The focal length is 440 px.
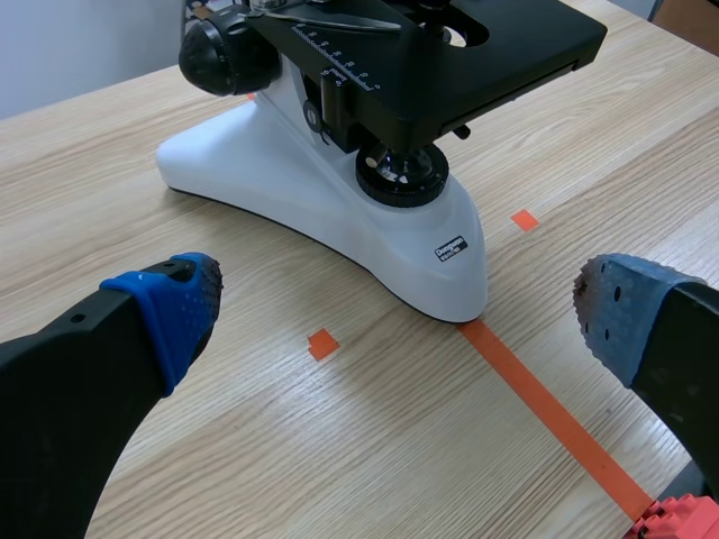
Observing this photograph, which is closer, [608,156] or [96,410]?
[96,410]

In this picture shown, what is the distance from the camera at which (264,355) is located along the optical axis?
310 millimetres

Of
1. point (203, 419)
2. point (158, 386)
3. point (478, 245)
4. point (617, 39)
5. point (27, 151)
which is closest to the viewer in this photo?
point (158, 386)

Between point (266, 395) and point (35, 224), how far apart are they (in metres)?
0.254

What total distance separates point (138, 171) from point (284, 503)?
0.317m

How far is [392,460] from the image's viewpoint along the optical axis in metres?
0.275

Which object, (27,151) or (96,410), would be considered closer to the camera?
(96,410)

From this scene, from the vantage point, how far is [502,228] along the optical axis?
0.385m

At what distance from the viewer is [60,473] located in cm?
6.8

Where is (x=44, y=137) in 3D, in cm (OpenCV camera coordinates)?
(-31.0, -13.6, 42.5)

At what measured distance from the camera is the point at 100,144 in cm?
42.2

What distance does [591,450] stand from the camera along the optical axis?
283 mm

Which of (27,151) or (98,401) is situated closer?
(98,401)

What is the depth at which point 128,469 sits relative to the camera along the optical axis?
26.5 centimetres

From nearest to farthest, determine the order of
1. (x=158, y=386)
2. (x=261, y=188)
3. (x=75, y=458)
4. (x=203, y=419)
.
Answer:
(x=75, y=458) < (x=158, y=386) < (x=203, y=419) < (x=261, y=188)

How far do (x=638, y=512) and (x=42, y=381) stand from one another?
1.044 feet

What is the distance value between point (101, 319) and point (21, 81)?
124.3cm

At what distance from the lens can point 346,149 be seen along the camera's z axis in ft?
0.951

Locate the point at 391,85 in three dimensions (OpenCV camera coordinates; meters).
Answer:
(0.012, -0.083, 0.191)

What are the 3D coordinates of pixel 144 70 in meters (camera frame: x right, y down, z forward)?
(-0.675, -0.641, 1.349)

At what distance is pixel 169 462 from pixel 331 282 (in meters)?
0.164

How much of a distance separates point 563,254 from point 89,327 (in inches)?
14.50

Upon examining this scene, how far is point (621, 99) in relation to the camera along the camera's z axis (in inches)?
19.71
